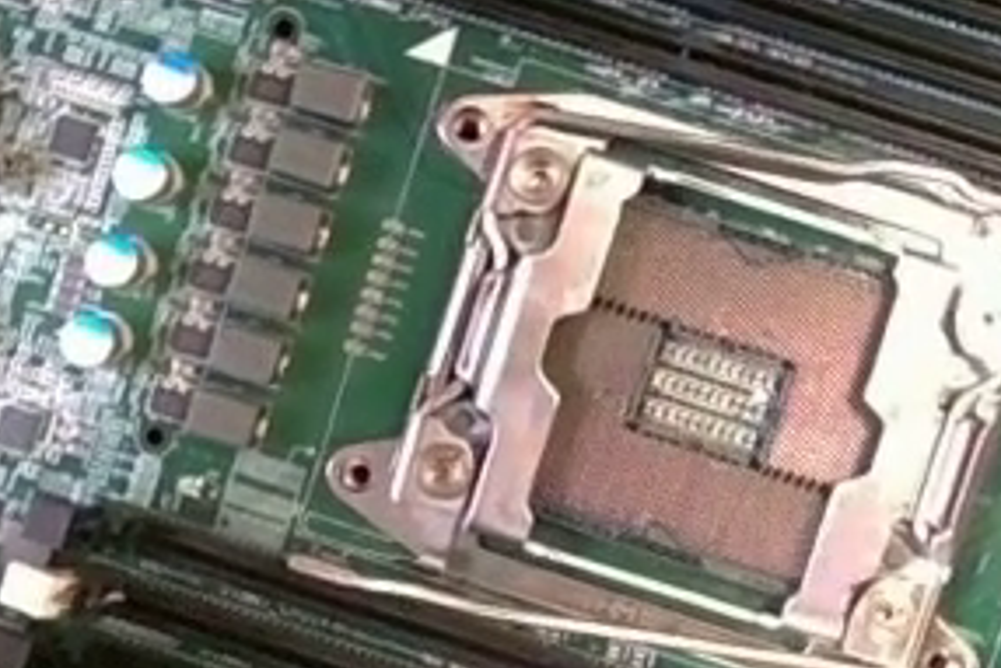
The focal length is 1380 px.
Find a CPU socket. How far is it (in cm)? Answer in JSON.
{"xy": [715, 386], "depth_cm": 20.8}
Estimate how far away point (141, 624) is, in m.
0.212
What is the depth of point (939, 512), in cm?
20.2
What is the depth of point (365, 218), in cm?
21.2
